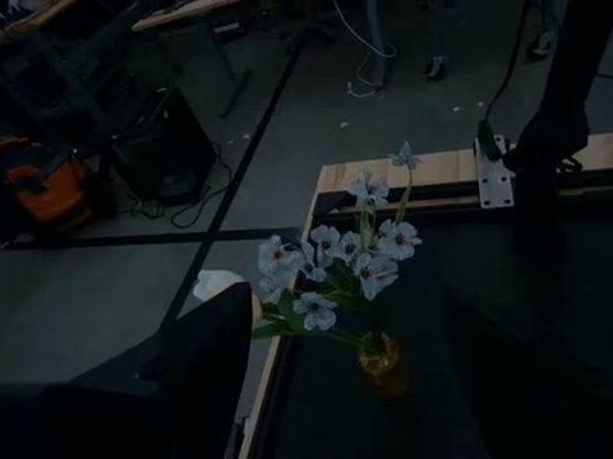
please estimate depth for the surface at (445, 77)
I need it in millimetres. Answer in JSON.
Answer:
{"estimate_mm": 2589}
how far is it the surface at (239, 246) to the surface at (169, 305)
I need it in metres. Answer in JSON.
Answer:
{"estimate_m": 0.441}
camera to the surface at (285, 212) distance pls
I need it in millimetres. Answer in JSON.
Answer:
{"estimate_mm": 2189}
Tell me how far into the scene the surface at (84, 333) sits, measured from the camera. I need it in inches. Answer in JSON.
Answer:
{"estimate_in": 79.4}
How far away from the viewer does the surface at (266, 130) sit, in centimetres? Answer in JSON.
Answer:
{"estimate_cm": 282.5}
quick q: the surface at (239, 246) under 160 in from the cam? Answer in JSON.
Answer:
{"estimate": true}
